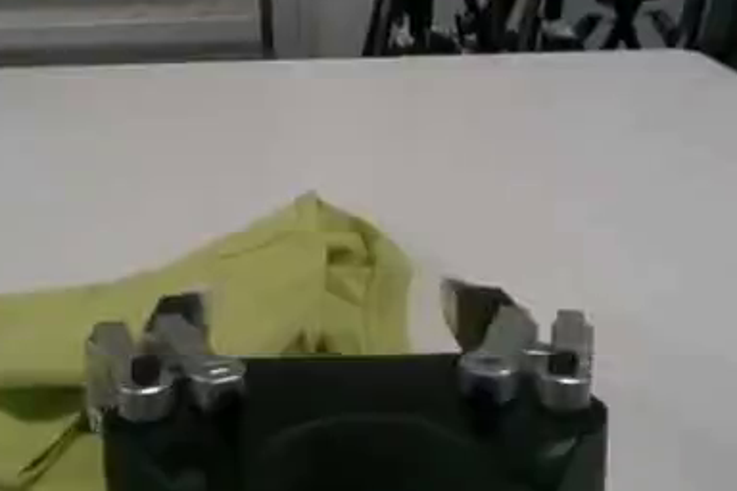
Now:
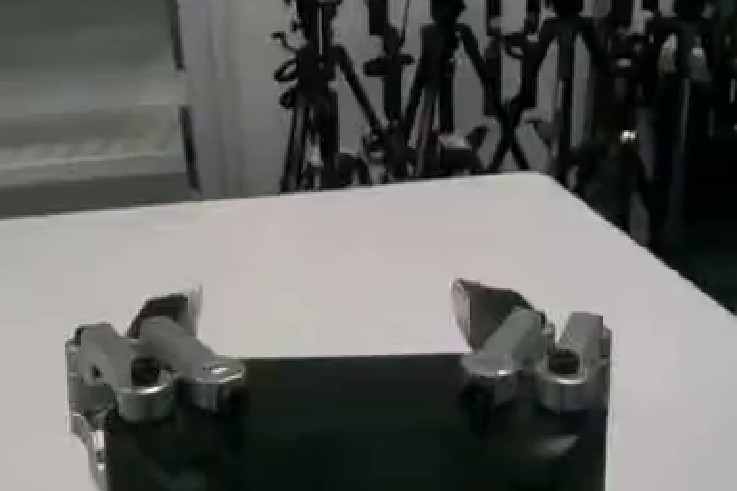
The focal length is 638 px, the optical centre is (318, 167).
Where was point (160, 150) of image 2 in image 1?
[234, 15]
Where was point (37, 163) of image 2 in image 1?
[105, 23]
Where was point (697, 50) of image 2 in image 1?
out of view
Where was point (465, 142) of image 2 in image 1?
[571, 31]
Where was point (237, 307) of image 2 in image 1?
[325, 174]
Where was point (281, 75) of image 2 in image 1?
out of view
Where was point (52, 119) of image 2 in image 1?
out of view
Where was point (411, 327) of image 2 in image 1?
[545, 211]
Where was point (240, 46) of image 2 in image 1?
out of view
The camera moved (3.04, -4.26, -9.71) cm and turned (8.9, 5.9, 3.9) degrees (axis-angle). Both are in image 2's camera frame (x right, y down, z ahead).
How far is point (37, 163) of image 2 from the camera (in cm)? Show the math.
Same point in image 1: (105, 23)
Lens distortion: small
Corrected for the turn = (105, 23) rotated by (-8.9, -5.9, -3.9) degrees = (28, 138)
Parallax in y = 138 − 163 = -25 px
Pixels from centre = 138 − 167 = -29 px
Depth = (focal length × move down − pixels from centre × move ahead) / parallax = (638 × (-4.26) − (-29) × (-9.71)) / (-25) = (-2717.88 − 281.59) / (-25) = -2999.47 / (-25) = 120.0 cm
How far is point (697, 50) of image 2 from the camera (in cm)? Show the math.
Same point in image 1: out of view, so can't triangulate
Depth ≈ 135.5 cm
